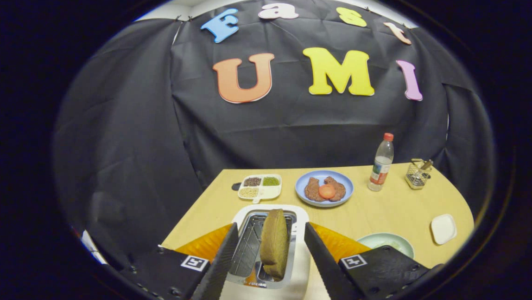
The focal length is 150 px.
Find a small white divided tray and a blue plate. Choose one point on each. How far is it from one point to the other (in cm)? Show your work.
Small white divided tray: at (269, 191), depth ≈ 54.0 cm
Blue plate: at (320, 174), depth ≈ 58.8 cm
Gap in the image plane ≈ 21.9 cm
Depth gap = 58.8 − 54.0 = 4.8 cm
Total distance = √(gap in the image plane² + depth gap²) = √(21.9² + 4.8²) = 22.4 cm
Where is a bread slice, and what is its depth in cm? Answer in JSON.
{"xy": [269, 249], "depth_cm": 10.5}
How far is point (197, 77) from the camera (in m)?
0.626
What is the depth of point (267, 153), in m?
0.798
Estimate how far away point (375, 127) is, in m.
0.649
